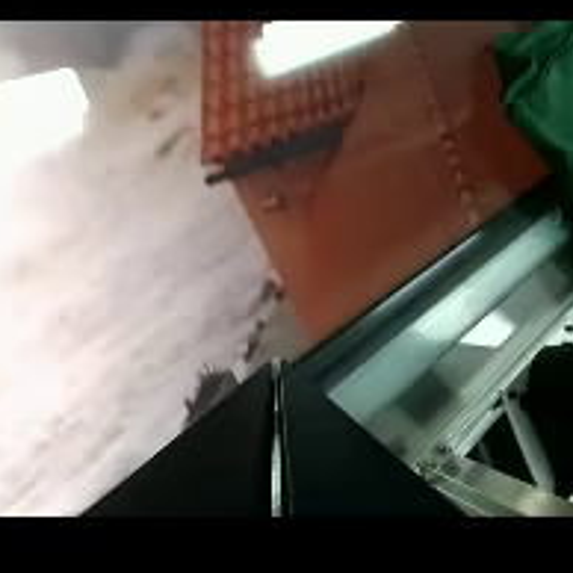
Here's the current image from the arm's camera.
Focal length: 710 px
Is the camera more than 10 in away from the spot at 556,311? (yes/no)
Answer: yes
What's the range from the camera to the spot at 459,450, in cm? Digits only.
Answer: 57
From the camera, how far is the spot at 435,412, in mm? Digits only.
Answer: 593
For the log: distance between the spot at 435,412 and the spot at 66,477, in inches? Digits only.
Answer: 13
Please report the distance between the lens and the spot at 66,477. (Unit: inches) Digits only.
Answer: 15
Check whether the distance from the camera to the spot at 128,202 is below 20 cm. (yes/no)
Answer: no
